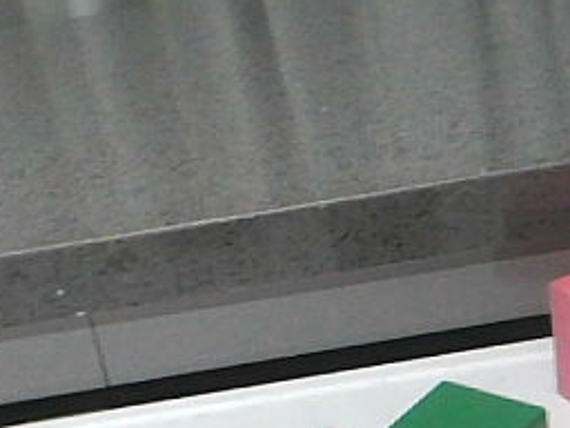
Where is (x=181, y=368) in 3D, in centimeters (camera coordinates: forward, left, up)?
(58.0, 5.5, -8.3)

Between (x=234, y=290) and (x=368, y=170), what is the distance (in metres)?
0.09

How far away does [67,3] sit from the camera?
45.61 inches

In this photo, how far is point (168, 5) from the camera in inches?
45.16

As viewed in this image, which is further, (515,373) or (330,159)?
(330,159)

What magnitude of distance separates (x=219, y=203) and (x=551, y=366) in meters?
0.18

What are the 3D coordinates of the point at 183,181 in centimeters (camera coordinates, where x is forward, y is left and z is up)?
(59.4, 5.5, 1.7)

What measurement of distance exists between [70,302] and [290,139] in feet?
0.55

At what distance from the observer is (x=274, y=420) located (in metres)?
0.54

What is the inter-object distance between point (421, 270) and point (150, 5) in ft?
2.29

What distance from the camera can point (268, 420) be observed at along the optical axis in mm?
540

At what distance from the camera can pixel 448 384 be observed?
44.8 cm

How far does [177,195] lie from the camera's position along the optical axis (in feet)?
1.89

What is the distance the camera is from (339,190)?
0.54m

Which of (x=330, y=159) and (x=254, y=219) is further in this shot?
(x=330, y=159)

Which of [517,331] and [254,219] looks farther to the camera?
[517,331]

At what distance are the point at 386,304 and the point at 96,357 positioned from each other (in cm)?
15.5

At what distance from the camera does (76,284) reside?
21.41 inches

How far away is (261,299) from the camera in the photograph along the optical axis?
1.842ft

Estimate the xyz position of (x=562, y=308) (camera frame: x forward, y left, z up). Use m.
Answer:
(0.492, -0.126, -0.043)

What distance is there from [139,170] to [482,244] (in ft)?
0.67
